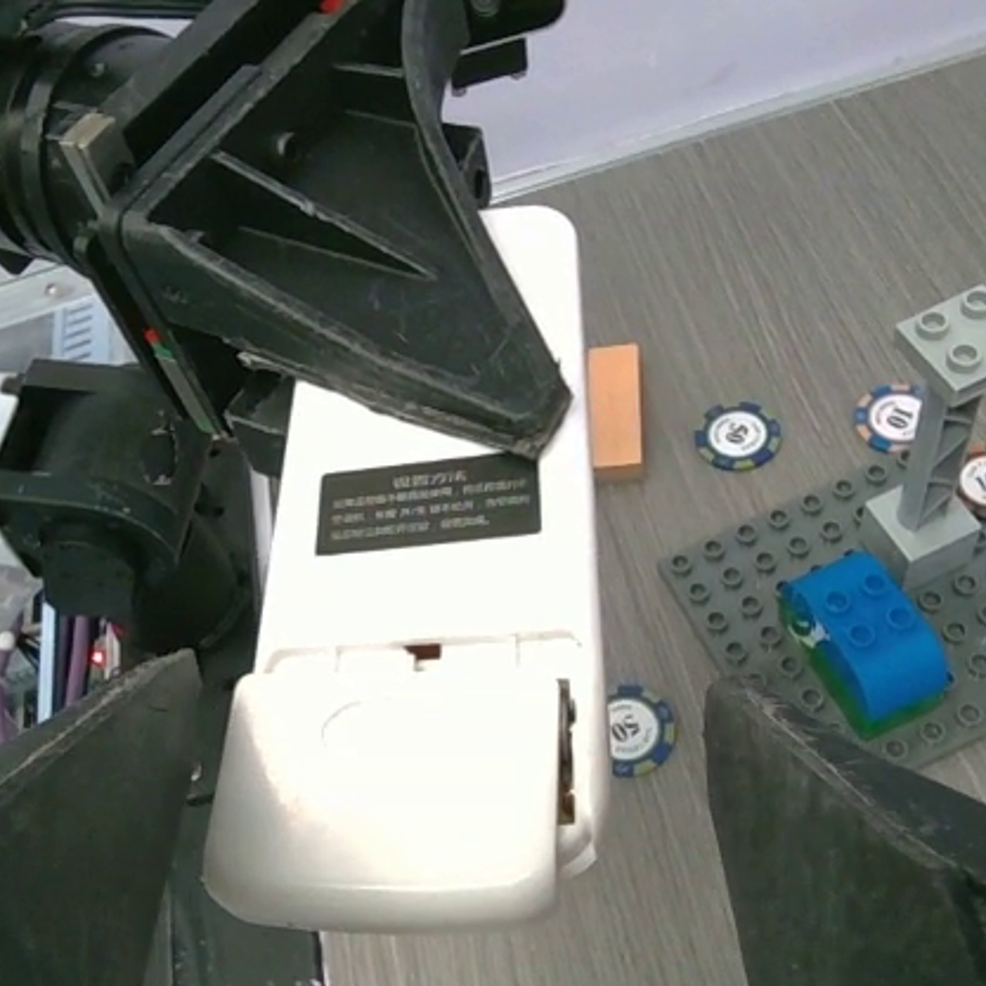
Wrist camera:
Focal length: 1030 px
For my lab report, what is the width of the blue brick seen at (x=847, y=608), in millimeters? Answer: 37 millimeters
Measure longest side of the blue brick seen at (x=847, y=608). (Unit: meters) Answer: 0.061 meters
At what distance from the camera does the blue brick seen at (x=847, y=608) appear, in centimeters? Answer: 37.7 centimeters
